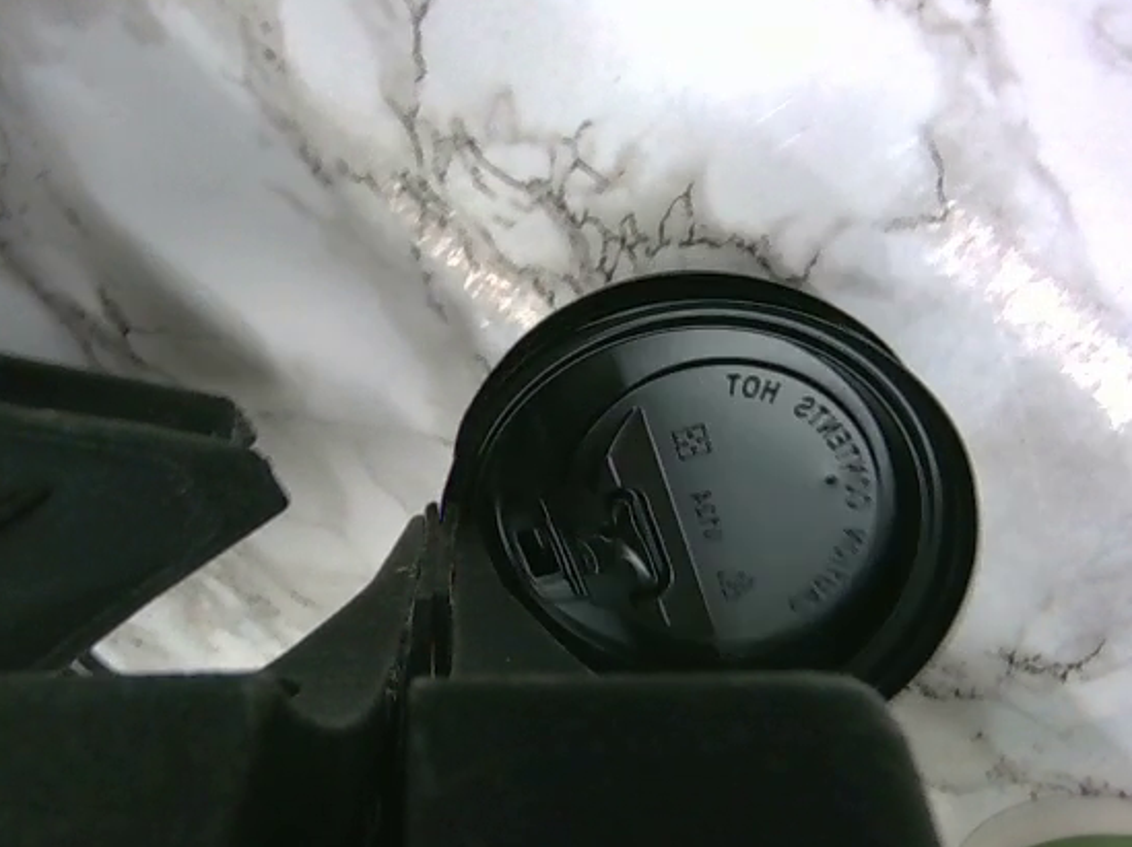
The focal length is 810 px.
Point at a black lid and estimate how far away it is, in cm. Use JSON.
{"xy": [708, 475], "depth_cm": 15.2}
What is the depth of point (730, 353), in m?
0.147
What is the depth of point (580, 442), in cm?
15.4
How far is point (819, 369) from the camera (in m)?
0.146
